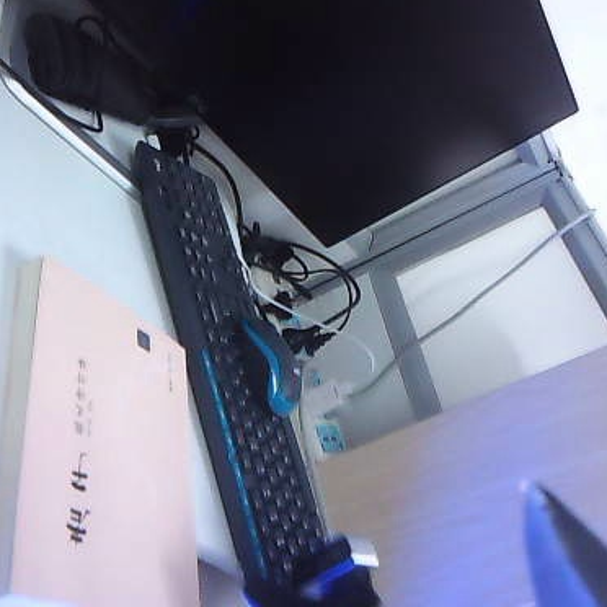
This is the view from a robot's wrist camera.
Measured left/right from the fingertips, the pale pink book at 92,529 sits 11.7 centimetres left.
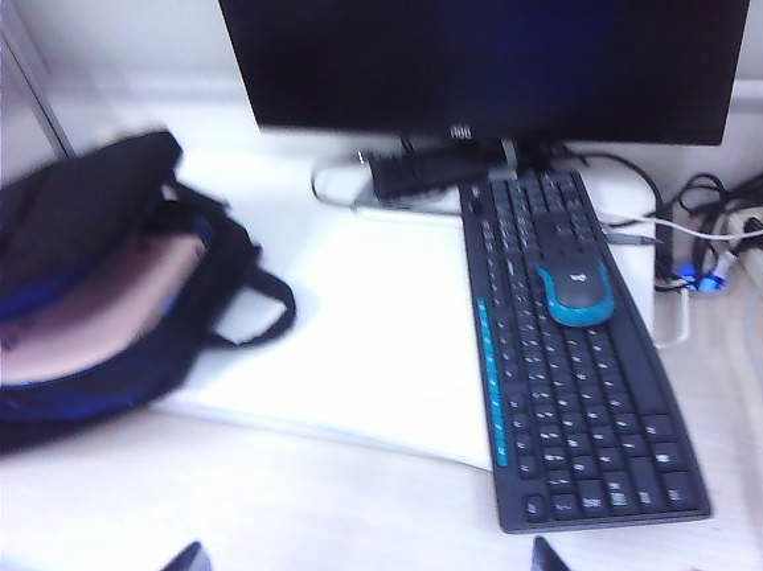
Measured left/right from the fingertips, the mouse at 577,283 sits 12.5 centimetres right.
